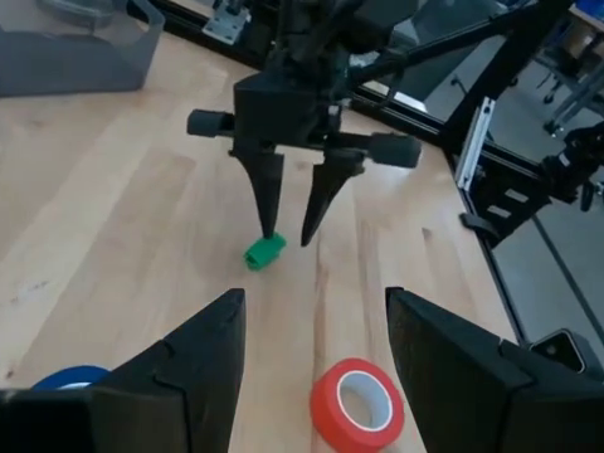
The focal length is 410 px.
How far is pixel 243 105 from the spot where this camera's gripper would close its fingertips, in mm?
186

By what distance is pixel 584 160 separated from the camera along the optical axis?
0.735 m

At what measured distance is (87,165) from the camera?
352mm

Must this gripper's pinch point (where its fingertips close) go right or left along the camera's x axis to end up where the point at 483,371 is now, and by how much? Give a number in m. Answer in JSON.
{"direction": "right", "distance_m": 0.026}

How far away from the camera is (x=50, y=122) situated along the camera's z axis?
370 millimetres

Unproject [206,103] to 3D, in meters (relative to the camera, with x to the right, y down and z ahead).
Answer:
(-0.120, -0.154, 0.505)

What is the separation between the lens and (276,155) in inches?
13.10

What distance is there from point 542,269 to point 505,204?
197.7 centimetres

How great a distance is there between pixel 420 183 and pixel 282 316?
350 mm

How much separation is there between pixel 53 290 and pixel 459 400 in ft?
0.895

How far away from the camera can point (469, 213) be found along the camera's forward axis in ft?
1.896

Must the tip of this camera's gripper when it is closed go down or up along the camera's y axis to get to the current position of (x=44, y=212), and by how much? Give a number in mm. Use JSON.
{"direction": "up", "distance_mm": 31}

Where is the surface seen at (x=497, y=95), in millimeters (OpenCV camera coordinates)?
(304, -205, 654)

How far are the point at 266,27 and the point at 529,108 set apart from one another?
176.87 inches

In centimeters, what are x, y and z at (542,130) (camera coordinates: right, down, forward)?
(228.1, -91.4, 399.9)

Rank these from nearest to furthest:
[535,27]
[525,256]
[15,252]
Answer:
[15,252], [535,27], [525,256]

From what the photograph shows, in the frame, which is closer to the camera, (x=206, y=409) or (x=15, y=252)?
(x=206, y=409)

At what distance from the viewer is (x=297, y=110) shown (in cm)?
26.1

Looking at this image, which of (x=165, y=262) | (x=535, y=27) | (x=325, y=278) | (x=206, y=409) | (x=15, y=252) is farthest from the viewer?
(x=535, y=27)

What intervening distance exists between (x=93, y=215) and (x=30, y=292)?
0.271 ft

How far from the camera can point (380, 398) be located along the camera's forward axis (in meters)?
0.288

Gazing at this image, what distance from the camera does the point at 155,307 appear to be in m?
0.286

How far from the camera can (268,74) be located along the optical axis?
276 millimetres

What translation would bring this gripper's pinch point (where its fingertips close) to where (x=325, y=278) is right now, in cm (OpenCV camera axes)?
(1.8, 2.8, 27.0)

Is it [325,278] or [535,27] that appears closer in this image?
[325,278]

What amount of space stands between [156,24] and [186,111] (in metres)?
0.096

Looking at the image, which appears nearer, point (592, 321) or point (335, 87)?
point (335, 87)
